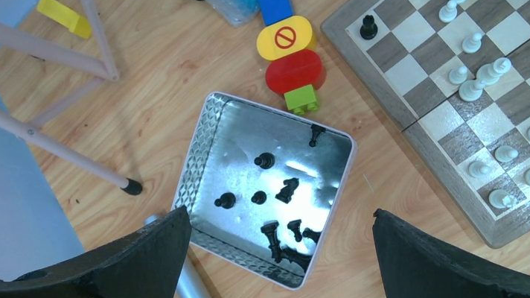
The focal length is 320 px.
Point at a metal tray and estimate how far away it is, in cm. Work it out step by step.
Pixel: (244, 129)
Edge pixels: (231, 262), (285, 112)
Apparent size = sqrt((285 - 231)^2 + (262 - 112)^2) = 159 px
Physical size: about 17.9 cm
Distance = focal length * physical size / apparent size = 320 * 17.9 / 159 = 36.0 cm
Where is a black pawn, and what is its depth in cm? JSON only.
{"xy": [369, 27], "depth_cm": 31.8}
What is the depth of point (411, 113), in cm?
32.0
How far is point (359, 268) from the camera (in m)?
0.363
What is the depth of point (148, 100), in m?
0.431
